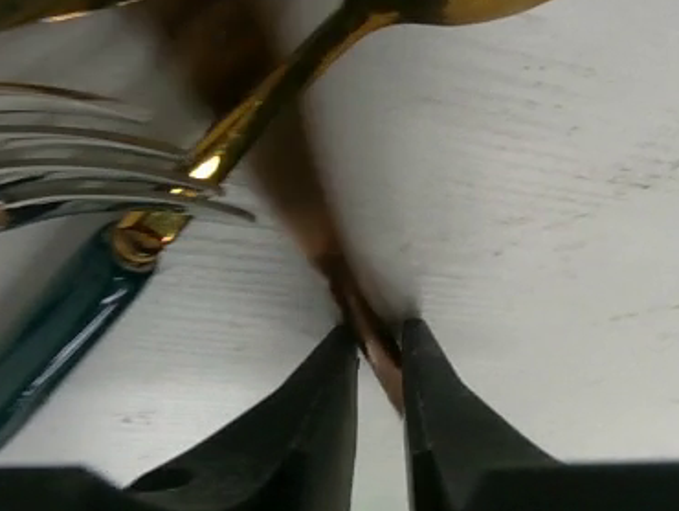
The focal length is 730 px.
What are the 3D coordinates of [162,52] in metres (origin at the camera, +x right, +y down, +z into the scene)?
(-0.021, -0.024, 0.088)

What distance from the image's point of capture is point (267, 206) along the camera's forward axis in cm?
11.4

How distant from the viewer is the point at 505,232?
0.409ft

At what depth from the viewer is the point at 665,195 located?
12.0 cm

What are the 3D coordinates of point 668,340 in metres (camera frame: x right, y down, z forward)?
(0.077, 0.020, 0.162)

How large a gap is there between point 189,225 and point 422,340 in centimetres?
4.4

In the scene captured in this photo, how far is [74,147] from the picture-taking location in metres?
0.097

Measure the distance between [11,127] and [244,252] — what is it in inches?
1.63

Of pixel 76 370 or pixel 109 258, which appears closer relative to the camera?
pixel 109 258

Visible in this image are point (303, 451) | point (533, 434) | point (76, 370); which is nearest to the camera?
point (303, 451)

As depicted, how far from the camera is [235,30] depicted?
86mm

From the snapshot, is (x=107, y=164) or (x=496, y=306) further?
(x=496, y=306)

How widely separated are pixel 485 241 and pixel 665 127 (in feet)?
0.116

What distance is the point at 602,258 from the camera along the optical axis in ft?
0.438

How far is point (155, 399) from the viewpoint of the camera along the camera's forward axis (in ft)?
0.533

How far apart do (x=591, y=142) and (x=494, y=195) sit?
0.058ft

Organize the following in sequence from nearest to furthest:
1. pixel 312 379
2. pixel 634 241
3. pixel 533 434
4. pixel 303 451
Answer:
pixel 303 451 → pixel 312 379 → pixel 634 241 → pixel 533 434

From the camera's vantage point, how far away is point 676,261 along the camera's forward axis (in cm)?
13.7

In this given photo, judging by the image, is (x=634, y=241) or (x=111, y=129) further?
(x=634, y=241)

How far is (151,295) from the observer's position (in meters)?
0.131

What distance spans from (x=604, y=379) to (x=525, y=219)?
0.073m

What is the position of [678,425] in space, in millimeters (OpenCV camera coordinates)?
(100, 50, 206)
